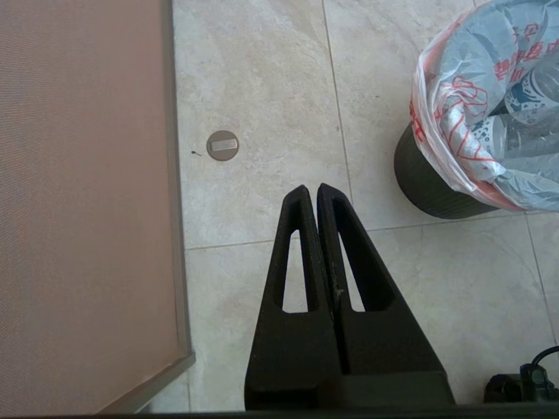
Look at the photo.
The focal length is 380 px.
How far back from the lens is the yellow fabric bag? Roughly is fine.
Not in the image.
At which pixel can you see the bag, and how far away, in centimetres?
457,117, 40cm
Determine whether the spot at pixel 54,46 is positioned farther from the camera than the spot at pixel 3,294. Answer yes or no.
Yes.
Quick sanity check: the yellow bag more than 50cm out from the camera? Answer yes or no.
Not in view.
